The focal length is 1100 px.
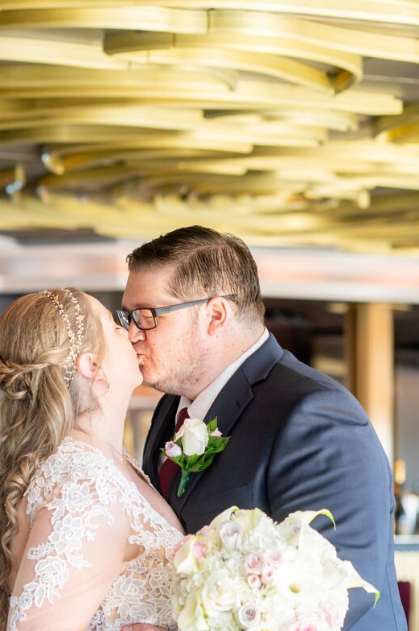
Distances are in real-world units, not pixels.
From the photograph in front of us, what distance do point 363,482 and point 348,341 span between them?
10.5 m

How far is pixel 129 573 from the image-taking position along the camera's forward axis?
2.32 m

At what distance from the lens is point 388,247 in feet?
34.0

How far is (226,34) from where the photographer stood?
4.39 m

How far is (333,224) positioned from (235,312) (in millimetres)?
6508

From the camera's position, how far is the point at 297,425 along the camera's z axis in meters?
2.42

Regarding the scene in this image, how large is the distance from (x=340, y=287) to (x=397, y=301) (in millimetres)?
774

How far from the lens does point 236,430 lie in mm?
2610

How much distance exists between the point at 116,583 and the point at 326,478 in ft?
1.64

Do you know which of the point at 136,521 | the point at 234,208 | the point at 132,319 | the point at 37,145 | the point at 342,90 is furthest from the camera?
the point at 234,208

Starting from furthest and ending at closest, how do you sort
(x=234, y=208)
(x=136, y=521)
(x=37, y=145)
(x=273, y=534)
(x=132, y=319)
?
(x=234, y=208) > (x=37, y=145) > (x=132, y=319) > (x=136, y=521) > (x=273, y=534)

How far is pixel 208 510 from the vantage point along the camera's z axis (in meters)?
2.57

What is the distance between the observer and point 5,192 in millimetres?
8649

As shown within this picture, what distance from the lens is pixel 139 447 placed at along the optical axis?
12515 mm

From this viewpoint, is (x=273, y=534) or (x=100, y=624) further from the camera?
(x=100, y=624)

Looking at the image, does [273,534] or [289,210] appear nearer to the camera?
[273,534]

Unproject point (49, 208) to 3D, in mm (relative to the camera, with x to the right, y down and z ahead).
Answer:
(-1250, -838, 8575)

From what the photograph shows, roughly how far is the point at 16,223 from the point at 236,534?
23.7 ft

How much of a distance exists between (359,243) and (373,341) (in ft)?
8.83

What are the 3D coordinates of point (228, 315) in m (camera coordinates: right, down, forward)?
(0.05, 0.00, 2.70)

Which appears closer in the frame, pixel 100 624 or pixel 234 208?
pixel 100 624

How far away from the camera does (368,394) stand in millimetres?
12513

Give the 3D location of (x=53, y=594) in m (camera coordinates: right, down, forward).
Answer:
(-0.30, 0.53, 2.08)
